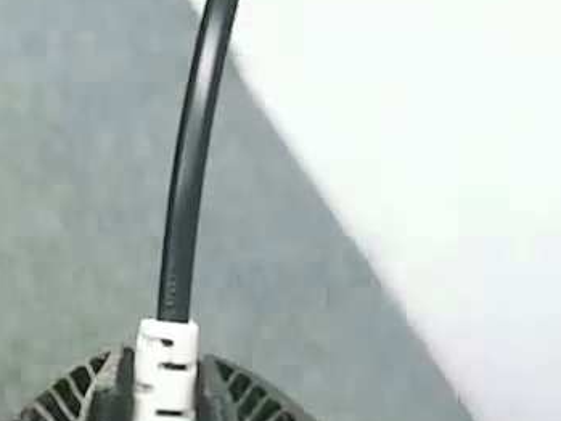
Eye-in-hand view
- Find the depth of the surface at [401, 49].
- around 47.0cm
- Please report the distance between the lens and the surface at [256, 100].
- around 55.4cm
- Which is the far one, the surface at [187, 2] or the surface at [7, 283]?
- the surface at [187, 2]
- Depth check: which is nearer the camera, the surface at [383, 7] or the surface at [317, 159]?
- the surface at [383, 7]
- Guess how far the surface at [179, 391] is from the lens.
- around 11.8cm
